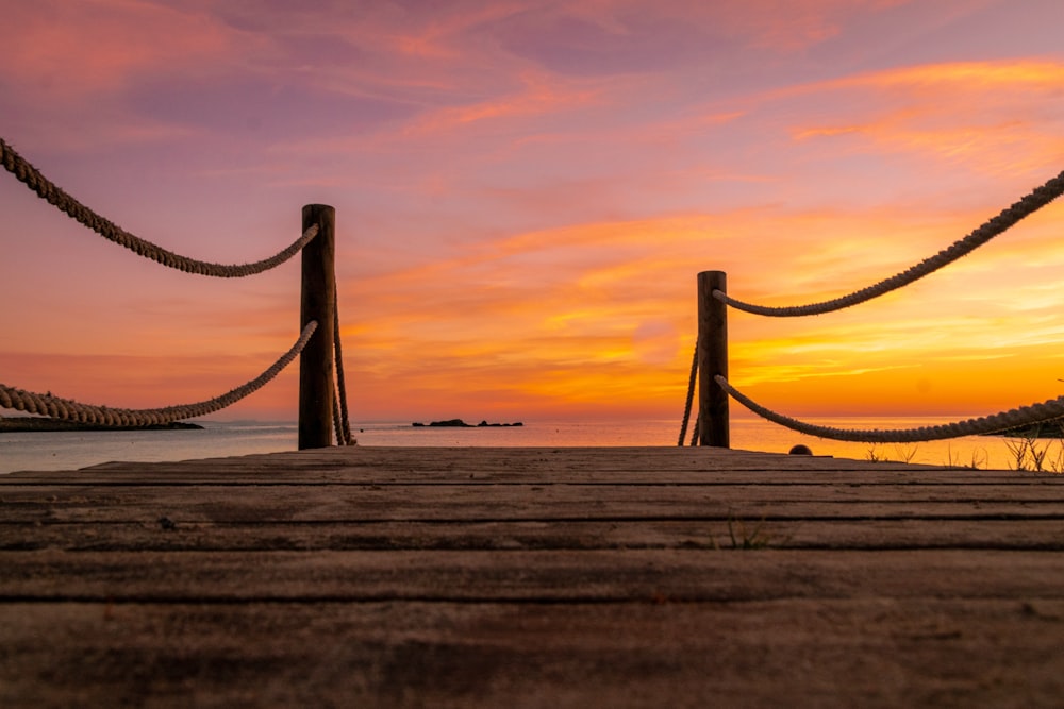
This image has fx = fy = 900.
Tell me if the thick rope at (341, 385) is beyond 200 cm from the camera. Write 1 for yes and 0 for no. -> 1
What is the distance between the camera and the wooden post at (325, 332) in cm? Round it. -> 361 cm
Report the depth value at the spot at pixel (717, 414). In cm, please. Round it. -> 402 cm
More than 560 cm between the camera and the spot at pixel (313, 276)? Write 1 for yes and 0 for no. -> 0
